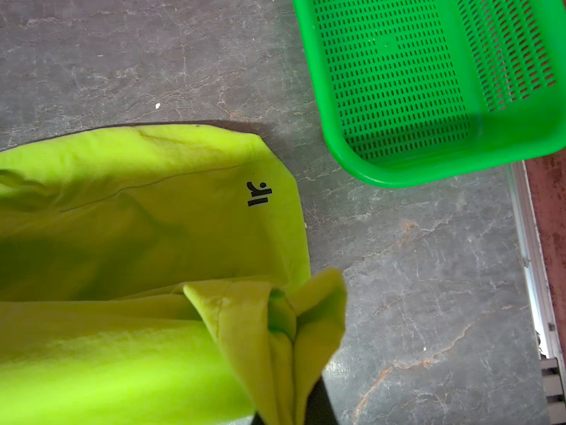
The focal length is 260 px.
From where this photo was taken, how far away is the small black logo located at column 259, row 193? I need it in inches. Answer: 12.3 in.
Tell me how far into the scene the surface at column 425, row 47 sits, measured from the camera. I need it in inches. Answer: 13.2 in.
Checking: how far is the surface at column 4, row 80 from the small black logo located at column 259, row 193? I need it in inches. Answer: 13.7 in.
How much distance separates the camera from the surface at column 346, row 238? I need it in inches. Answer: 12.6 in.
Are the camera and the surface at column 4, row 80 separated by more than 6 in? True or false? Answer: True.
Range to the surface at column 447, row 145? I need it in inches. Answer: 12.9 in.
